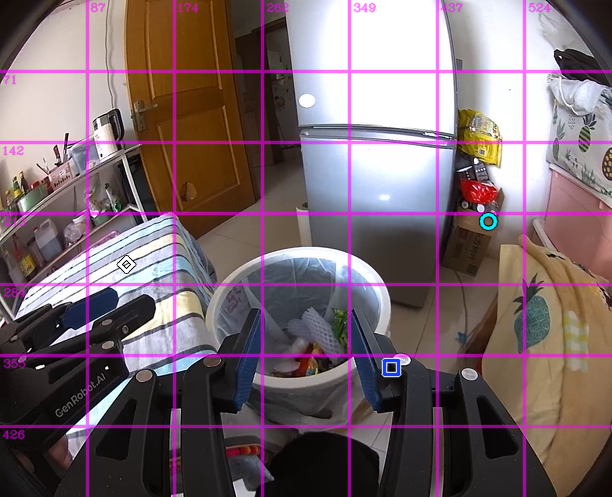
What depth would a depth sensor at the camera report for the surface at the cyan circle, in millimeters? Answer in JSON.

{"estimate_mm": 718}

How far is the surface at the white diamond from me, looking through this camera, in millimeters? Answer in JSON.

{"estimate_mm": 351}

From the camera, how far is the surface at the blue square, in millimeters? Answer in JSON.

{"estimate_mm": 74}

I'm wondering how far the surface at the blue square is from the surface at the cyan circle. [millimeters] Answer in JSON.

{"estimate_mm": 967}

